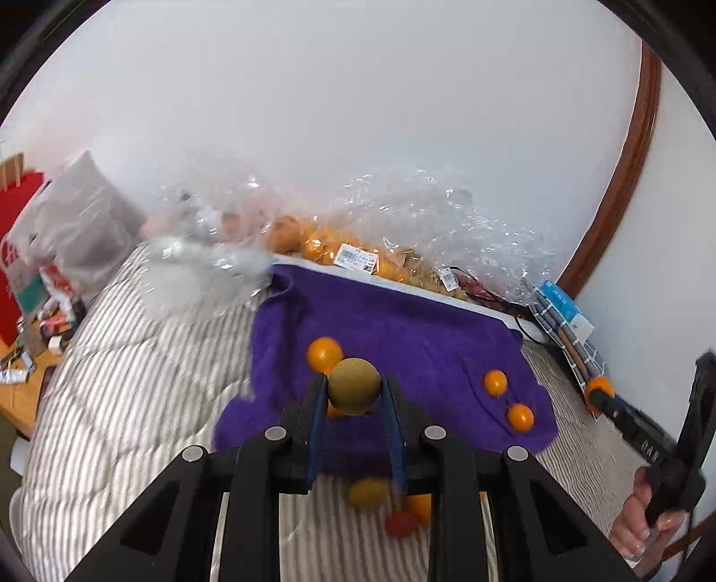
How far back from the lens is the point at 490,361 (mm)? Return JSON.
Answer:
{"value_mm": 342}
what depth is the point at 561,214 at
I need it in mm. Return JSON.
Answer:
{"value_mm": 501}
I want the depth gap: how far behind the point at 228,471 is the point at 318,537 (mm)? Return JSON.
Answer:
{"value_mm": 81}
